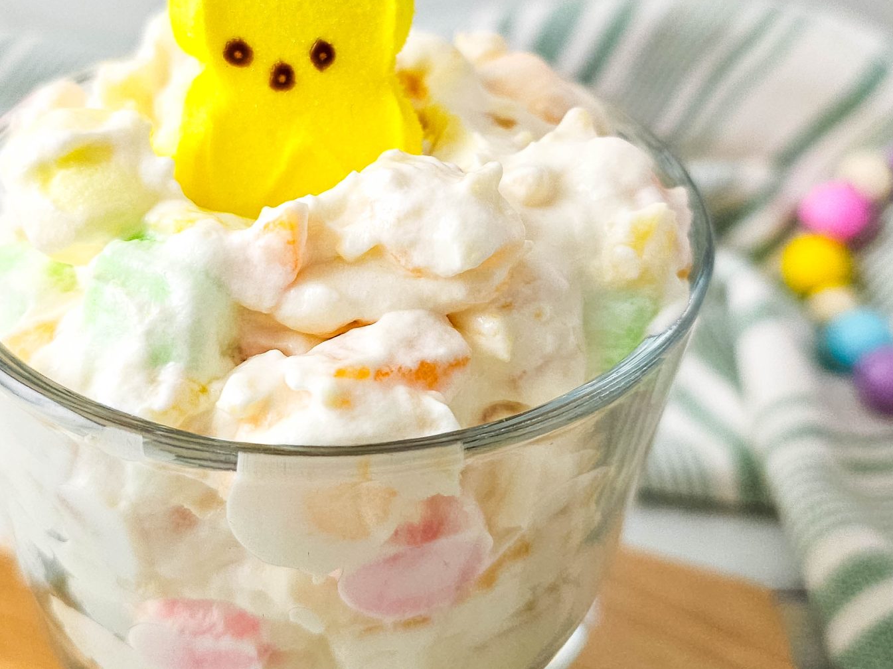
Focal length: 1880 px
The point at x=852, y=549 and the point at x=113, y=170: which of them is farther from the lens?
I'd go with the point at x=852, y=549.
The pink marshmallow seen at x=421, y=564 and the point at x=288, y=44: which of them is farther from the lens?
I'd go with the point at x=288, y=44.
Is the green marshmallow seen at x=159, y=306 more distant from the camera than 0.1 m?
yes
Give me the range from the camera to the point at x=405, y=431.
0.187 m.
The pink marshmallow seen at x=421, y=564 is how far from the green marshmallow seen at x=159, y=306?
Somewhere around 0.038 m.
